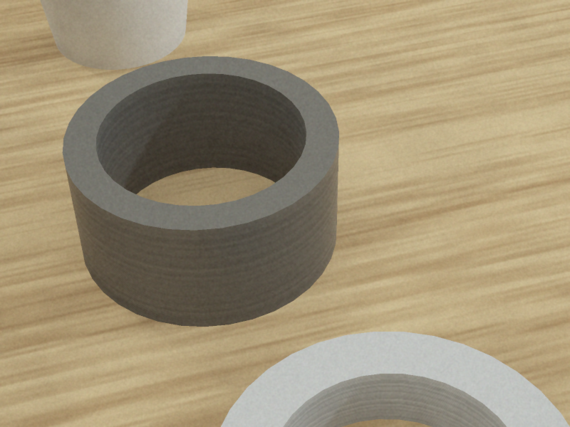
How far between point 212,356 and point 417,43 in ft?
0.69

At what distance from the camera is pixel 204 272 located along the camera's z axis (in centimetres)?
36.1

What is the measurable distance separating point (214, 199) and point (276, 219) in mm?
79

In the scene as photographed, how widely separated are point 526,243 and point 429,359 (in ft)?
0.30

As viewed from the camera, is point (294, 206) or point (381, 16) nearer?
point (294, 206)

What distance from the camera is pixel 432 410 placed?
34.2cm

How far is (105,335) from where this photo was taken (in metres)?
0.38

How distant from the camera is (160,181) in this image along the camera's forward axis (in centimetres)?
43.9

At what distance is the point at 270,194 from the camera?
0.36 m

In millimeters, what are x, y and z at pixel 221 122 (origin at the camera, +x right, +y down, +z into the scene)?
(-25, -37, 427)

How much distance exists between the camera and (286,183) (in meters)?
0.36

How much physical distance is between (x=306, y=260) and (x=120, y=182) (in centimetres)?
8.6

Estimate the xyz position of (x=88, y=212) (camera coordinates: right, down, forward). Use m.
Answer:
(-0.067, 0.000, 0.365)

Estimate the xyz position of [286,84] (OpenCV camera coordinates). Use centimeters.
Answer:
(0.0, -4.9, 40.6)

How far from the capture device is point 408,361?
1.104 feet

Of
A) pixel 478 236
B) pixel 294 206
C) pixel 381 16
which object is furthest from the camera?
pixel 381 16

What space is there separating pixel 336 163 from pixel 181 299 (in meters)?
0.07

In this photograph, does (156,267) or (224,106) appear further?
(224,106)

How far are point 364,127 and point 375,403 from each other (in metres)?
0.15

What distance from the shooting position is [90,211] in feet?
1.19

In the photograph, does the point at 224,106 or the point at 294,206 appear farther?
the point at 224,106

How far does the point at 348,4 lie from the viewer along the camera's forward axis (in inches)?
21.09

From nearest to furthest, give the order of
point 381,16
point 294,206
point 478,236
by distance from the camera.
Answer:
1. point 294,206
2. point 478,236
3. point 381,16
